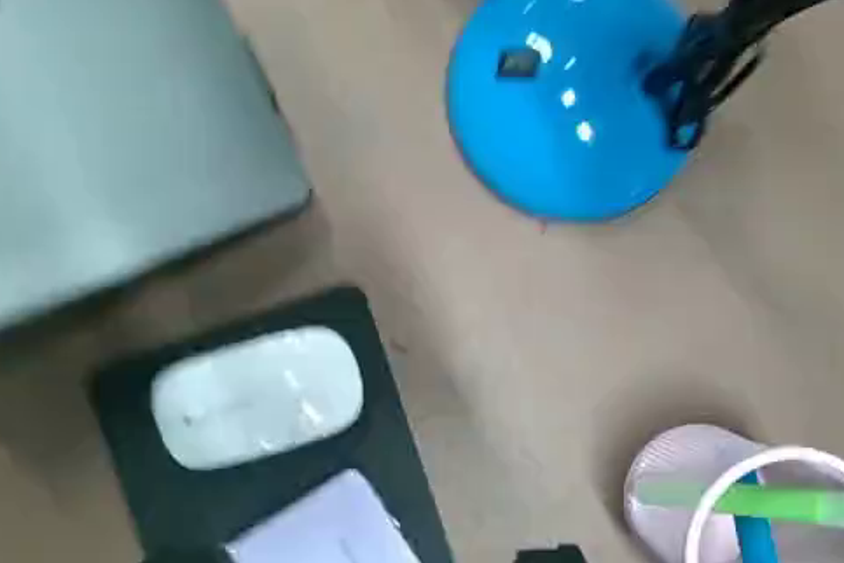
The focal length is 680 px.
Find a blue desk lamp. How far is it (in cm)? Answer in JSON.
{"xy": [584, 84], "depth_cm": 35.5}
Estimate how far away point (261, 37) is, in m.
0.368
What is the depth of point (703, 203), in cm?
37.2
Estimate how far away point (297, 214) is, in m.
0.371
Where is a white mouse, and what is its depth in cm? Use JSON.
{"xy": [264, 396], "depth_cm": 34.9}
